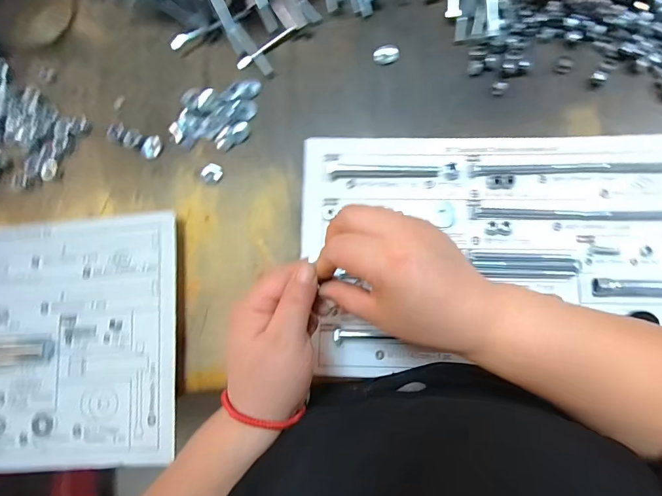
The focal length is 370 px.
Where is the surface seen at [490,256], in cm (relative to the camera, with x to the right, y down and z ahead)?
(15.7, 0.9, 35.1)

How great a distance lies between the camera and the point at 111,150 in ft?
1.381

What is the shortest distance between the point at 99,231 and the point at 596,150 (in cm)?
51.5

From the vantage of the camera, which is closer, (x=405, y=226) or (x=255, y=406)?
(x=405, y=226)

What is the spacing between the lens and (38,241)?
416 mm

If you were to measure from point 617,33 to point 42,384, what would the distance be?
2.263ft

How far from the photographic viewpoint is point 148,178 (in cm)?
41.8

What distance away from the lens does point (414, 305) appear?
213 millimetres

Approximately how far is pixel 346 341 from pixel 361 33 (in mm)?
332

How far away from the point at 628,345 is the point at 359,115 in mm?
310

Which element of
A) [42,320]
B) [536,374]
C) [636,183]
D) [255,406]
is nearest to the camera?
[536,374]

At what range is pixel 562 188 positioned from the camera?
0.352 m

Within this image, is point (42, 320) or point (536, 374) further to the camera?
point (42, 320)

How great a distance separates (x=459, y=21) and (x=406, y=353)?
1.157ft

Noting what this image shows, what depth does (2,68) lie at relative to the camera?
457 mm

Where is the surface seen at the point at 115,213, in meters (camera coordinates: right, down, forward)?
(-0.227, -0.037, 0.414)

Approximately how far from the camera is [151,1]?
0.414m

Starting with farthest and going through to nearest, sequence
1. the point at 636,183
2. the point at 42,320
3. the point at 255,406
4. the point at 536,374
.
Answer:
1. the point at 42,320
2. the point at 636,183
3. the point at 255,406
4. the point at 536,374

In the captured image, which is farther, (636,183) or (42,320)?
(42,320)

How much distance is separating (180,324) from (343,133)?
25.6 centimetres

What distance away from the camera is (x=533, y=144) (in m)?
0.363

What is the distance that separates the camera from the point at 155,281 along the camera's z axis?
1.258ft

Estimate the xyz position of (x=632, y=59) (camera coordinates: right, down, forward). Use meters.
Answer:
(0.312, -0.195, 0.357)
